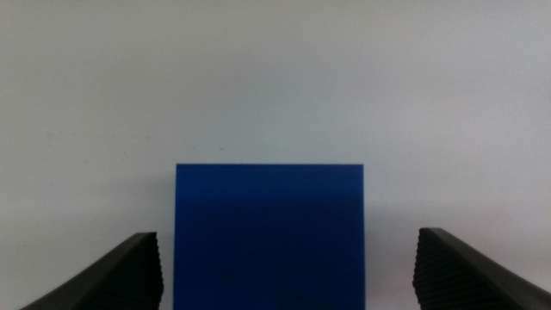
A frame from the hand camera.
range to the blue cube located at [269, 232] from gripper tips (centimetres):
2.4
